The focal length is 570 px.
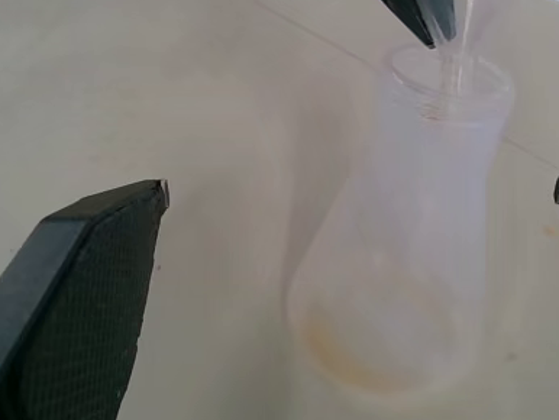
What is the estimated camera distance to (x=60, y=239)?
7.4 centimetres

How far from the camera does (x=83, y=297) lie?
0.235 ft

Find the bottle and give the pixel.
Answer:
(404, 244)

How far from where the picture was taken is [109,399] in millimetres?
79

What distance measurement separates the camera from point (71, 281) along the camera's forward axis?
69 mm

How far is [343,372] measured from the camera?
247mm
